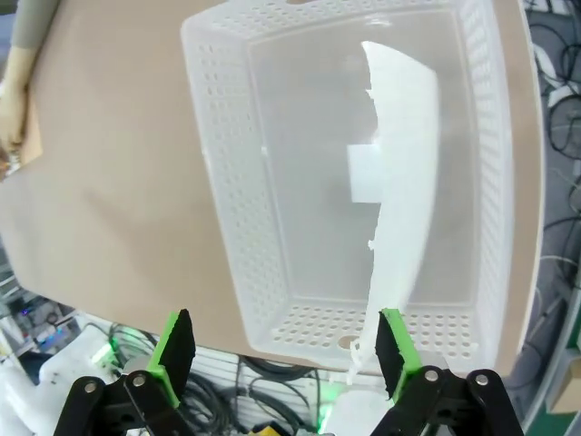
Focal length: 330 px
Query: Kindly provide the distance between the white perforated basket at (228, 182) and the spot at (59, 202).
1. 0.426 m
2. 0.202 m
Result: 1.
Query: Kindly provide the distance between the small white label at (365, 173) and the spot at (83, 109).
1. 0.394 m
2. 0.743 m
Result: 1.
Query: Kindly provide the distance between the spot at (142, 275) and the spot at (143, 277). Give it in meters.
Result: 0.003 m.
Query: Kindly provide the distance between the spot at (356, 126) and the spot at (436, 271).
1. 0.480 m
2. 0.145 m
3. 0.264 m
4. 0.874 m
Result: 2.
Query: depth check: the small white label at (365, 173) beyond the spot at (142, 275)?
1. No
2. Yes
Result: 1.
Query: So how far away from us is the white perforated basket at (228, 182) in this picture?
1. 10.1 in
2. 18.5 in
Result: 1.
